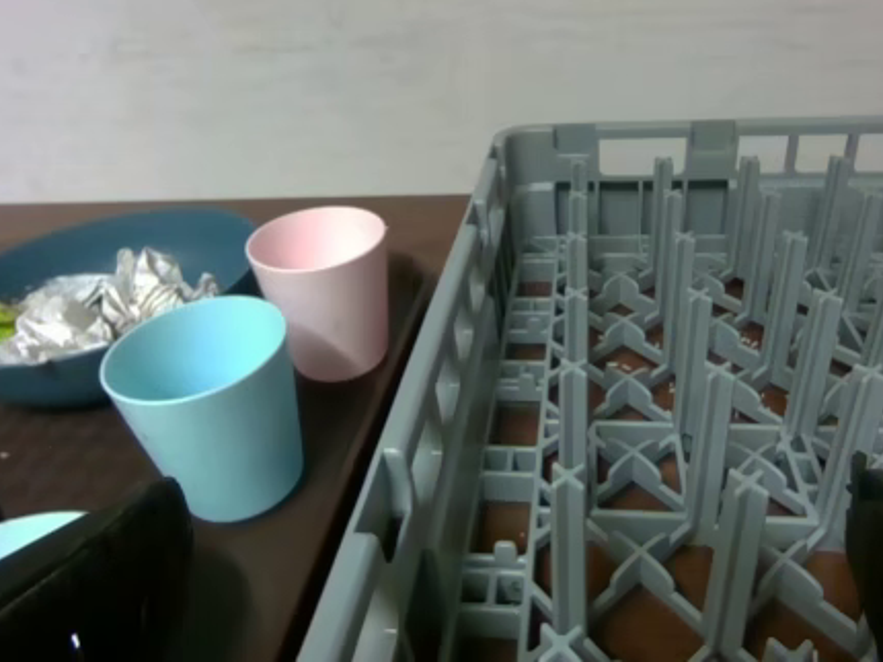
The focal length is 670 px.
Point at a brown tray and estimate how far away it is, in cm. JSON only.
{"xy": [48, 459], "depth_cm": 34.7}
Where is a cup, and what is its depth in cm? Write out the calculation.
Location: (331, 334)
Opposite edges: (314, 210), (326, 380)
Size in pixels = √((326 - 314)² + (380 - 210)²) = 170 px
True size ≈ 10.0 cm
Depth = focal length × true size / size in pixels = 670 × 10.0 / 170 = 39.4 cm
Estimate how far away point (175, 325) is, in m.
0.306
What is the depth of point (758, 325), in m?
0.404
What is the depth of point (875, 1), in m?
0.513
